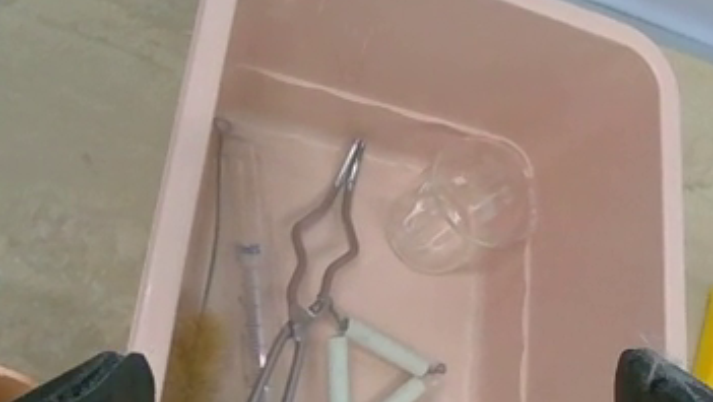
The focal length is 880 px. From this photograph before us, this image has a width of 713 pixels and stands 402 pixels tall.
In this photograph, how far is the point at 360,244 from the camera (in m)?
0.47

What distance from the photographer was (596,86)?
411 millimetres

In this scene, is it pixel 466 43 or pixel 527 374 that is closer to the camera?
pixel 466 43

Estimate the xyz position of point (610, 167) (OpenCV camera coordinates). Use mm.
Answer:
(121, -16, 408)

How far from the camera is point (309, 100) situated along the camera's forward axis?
452 millimetres

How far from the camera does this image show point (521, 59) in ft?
1.34

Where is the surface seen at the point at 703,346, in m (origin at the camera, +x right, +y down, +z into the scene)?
(0.216, 0.090, 0.525)

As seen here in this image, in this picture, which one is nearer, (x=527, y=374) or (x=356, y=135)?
(x=527, y=374)

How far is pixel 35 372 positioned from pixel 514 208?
253 mm

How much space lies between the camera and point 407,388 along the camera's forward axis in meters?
0.44

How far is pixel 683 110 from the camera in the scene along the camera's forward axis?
1.934ft

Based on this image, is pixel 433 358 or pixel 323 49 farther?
pixel 433 358

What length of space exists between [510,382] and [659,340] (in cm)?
11.2

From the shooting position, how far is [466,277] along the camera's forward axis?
1.579ft

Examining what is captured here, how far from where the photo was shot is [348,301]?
0.45 metres

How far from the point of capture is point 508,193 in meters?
0.48

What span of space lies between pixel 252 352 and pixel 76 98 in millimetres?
154

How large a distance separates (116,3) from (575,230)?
0.27 metres

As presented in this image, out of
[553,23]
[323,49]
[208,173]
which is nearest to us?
[553,23]

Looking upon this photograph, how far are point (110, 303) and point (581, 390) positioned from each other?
222 mm

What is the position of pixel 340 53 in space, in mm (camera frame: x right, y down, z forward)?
(-7, -70, 420)

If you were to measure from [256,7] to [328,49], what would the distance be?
4.5 cm

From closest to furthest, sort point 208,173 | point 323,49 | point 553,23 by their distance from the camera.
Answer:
point 553,23 → point 323,49 → point 208,173
